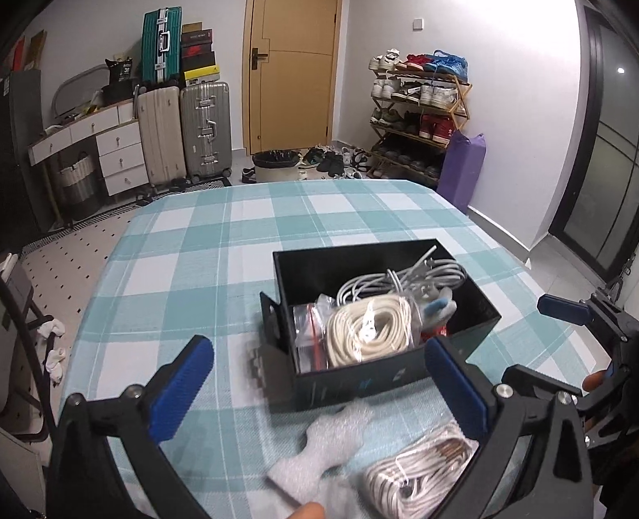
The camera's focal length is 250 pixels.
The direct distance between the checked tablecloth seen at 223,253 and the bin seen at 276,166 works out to 929 mm.
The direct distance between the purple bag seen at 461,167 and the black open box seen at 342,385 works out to 1354 mm.
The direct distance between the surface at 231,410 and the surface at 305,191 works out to 432 mm.
